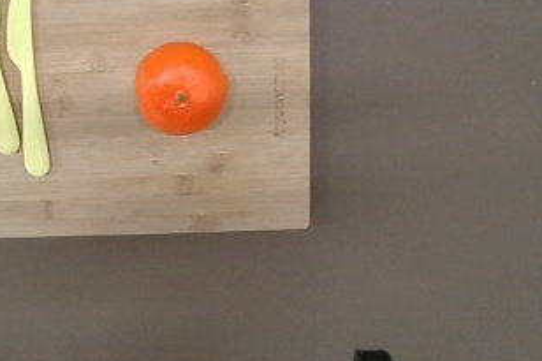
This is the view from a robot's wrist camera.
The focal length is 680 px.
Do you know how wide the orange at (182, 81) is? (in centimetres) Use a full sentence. The orange at (182, 81) is approximately 7.1 centimeters in width.
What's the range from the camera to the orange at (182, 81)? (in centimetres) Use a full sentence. The depth of the orange at (182, 81) is 52.3 centimeters.
